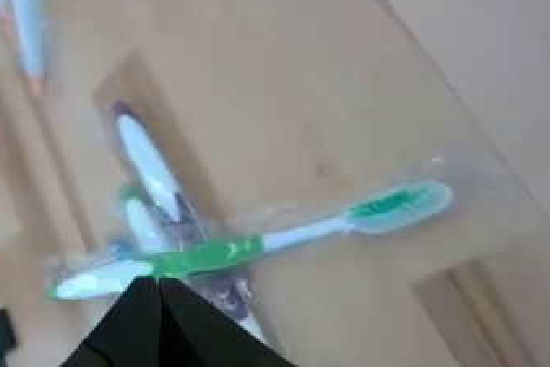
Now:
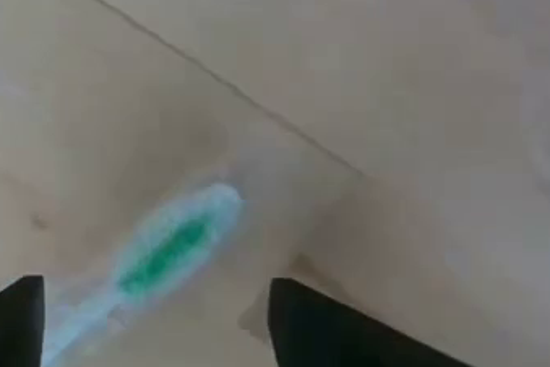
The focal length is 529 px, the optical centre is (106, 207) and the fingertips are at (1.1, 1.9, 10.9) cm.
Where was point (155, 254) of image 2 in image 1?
[379, 206]
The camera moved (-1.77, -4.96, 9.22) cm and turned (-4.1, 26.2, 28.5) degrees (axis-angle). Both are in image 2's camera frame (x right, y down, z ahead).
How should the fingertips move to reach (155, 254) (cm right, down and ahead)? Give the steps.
In image 1: (379, 206)
Lens distortion: small
Without the rotation = (379, 206) rotated by (4.1, -26.2, -28.5) degrees = (88, 109)
Shift in y = 109 - 254 = -145 px
Pixels from centre = 109 - 207 = -98 px
Depth = (focal length * move down - pixels from centre * move ahead) / shift = (529 * (-4.96) - (-98) * 9.22) / (-145) = (-2623.84 - (-903.56)) / (-145) = -1720.28 / (-145) = 11.9 cm
Right of the camera = (x - centre x) * depth / focal length = (155 - 106) * 11.9 / 529 = 1.1 cm
Down from the camera = (y - centre y) * depth / focal length = (254 - 207) * 11.9 / 529 = 1.1 cm
From the fingertips = (right, down, depth) - fingertips = (1.1, 1.1, 11.9) - (1.1, 1.9, 10.9) = (0.0, -0.8, 1.0) cm
Between the fingers? maybe
